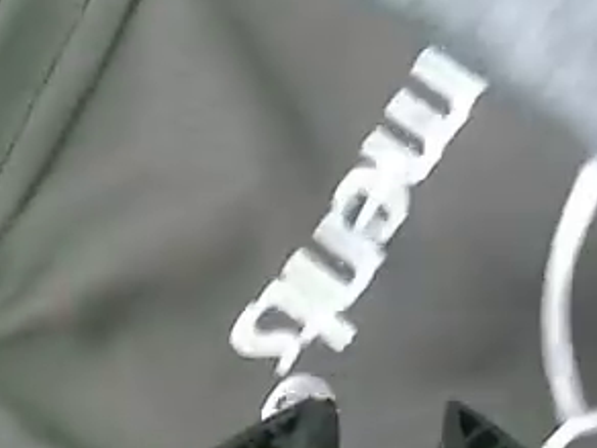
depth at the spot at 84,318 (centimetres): 18.2
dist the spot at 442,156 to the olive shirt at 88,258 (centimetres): 7.0
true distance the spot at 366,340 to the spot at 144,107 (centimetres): 6.1
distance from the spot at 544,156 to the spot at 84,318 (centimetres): 9.3
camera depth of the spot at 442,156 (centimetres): 17.3
